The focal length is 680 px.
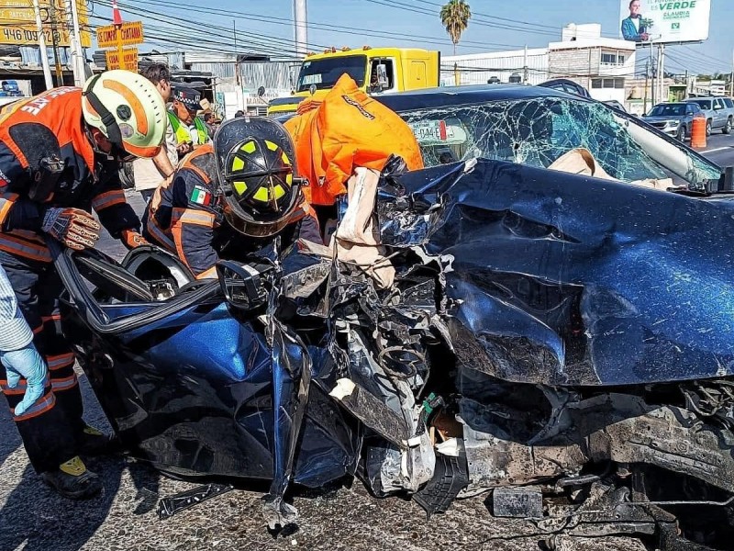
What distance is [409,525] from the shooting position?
2.46 metres

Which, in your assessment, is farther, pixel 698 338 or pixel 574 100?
pixel 574 100

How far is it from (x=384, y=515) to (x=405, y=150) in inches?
62.3

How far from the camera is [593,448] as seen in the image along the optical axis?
7.13ft

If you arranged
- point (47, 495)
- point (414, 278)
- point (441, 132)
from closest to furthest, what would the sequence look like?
point (414, 278) → point (47, 495) → point (441, 132)

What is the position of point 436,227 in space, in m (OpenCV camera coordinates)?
(0.24, -0.17, 2.39)

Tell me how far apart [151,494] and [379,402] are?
43.7 inches

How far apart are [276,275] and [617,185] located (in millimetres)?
1159

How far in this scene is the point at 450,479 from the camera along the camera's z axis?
2418mm

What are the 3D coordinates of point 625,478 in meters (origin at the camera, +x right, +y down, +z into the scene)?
(0.85, 0.67, 2.23)

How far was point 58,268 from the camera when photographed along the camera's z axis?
2.57 meters

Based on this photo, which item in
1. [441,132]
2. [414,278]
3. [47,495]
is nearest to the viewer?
[414,278]

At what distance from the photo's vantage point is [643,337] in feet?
6.01

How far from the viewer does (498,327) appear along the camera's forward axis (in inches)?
80.4

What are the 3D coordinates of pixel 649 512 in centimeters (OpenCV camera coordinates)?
(90, 76, 217)

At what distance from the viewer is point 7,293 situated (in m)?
2.44

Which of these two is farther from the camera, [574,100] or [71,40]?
[71,40]

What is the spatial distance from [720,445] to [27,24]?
27640 millimetres

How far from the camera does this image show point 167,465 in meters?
2.60

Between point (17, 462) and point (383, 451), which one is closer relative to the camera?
point (383, 451)

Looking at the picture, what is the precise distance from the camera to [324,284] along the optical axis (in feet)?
7.34

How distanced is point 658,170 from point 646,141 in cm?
20

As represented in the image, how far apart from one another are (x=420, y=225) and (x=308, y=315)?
1.79 feet
